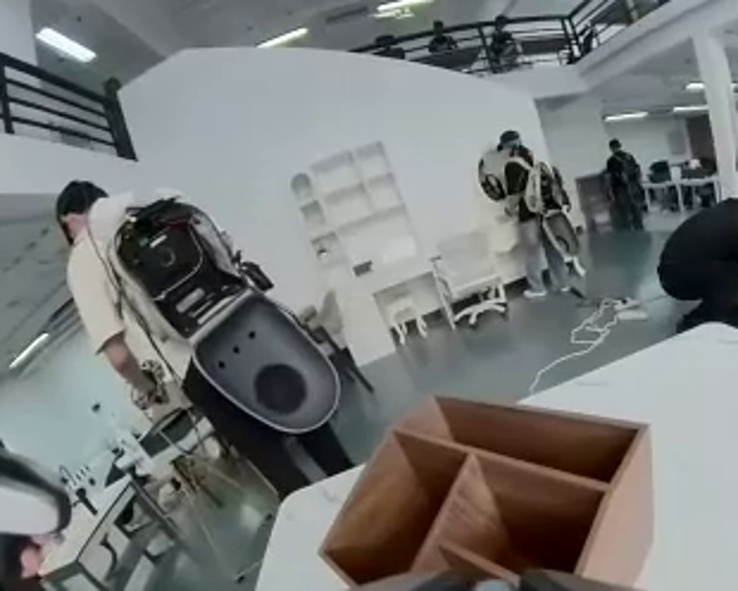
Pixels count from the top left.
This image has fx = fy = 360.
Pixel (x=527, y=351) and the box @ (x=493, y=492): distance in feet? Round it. Somewhere around 8ft.
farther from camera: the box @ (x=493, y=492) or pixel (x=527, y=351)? The farther one is pixel (x=527, y=351).
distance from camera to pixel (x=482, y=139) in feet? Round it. About 12ft from the camera.
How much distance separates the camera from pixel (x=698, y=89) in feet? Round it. It's about 13ft away.
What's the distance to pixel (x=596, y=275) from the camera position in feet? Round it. About 11ft from the camera.
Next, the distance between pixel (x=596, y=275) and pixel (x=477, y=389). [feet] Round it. It comes to 7ft.
